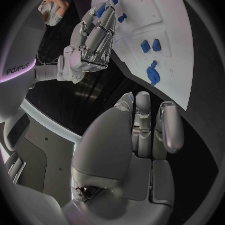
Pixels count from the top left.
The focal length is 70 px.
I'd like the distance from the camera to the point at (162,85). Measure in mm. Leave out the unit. 213
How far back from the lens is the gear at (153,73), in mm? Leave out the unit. 197
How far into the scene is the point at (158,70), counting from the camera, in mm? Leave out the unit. 177
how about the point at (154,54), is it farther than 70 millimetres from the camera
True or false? true
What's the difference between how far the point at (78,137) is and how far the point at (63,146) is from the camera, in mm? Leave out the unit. 290
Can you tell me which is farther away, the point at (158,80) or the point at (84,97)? point at (84,97)
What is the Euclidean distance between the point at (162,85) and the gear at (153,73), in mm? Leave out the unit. 59
